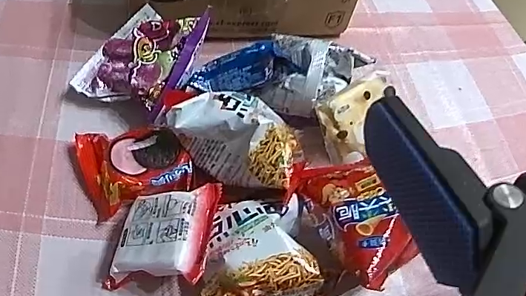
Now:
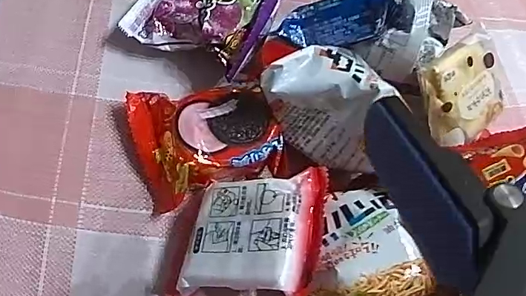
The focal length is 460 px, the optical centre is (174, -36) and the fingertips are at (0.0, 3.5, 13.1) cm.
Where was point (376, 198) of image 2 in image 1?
[262, 206]
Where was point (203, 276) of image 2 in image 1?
[125, 262]
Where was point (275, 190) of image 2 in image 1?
[177, 199]
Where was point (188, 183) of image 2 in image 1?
[120, 198]
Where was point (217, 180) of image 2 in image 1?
[141, 195]
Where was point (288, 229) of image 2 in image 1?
[184, 226]
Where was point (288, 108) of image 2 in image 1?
[192, 140]
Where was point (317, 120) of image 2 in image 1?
[216, 149]
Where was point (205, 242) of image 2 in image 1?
[128, 238]
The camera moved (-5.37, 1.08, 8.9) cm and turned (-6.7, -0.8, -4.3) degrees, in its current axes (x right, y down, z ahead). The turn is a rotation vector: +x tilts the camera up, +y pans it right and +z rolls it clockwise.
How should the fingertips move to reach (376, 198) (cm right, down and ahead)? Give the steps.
Match in image 1: (262, 206)
Lens distortion: too large to triangulate
Estimated depth ≈ 20.1 cm
Right of the camera ≈ 10.6 cm
Down from the camera ≈ 12.2 cm
From the fingertips = (right, down, depth) - fingertips = (10.6, 12.2, 20.1) - (0.0, 3.5, 13.1) = (10.6, 8.7, 7.0) cm
If I closed now, would that point be between the fingertips? no
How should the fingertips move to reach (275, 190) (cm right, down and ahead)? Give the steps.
Match in image 1: (177, 199)
Lens distortion: too large to triangulate
Estimated depth ≈ 20.5 cm
Right of the camera ≈ 5.0 cm
Down from the camera ≈ 11.2 cm
From the fingertips = (right, down, depth) - fingertips = (5.0, 11.2, 20.5) - (0.0, 3.5, 13.1) = (5.0, 7.7, 7.4) cm
If I closed now, would that point be between the fingertips? no
